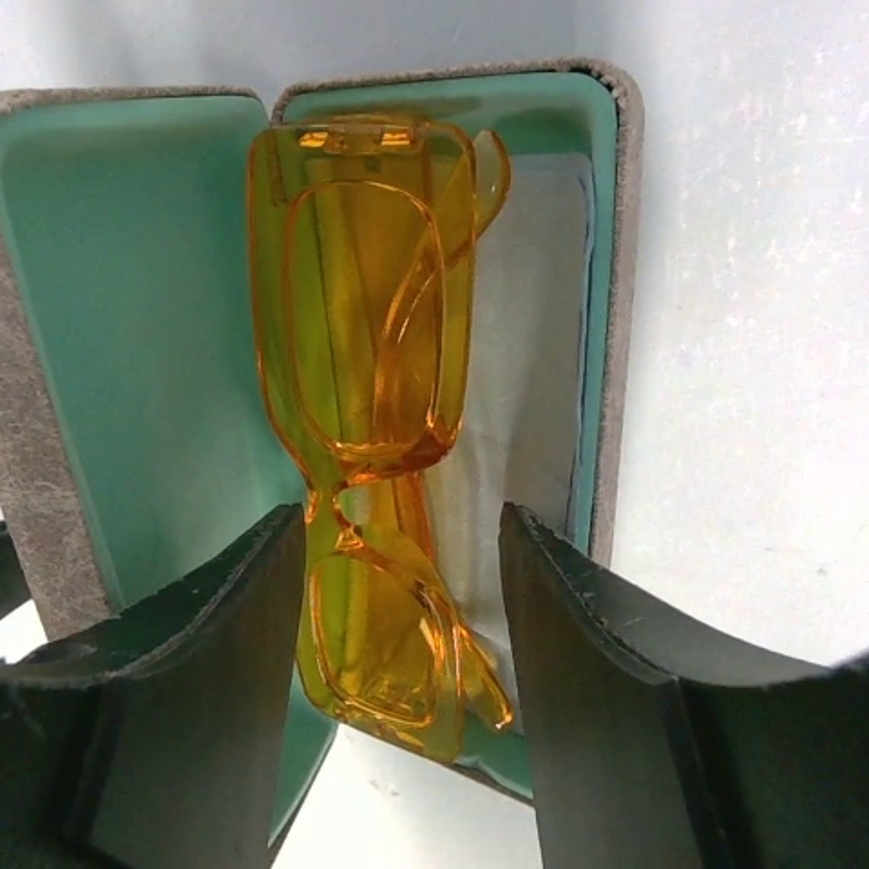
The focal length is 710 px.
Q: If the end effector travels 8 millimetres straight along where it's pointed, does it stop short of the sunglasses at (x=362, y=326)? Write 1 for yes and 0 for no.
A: 1
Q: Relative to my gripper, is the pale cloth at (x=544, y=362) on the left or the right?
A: right
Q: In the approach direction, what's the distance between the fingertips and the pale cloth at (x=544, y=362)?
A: 2.0 centimetres
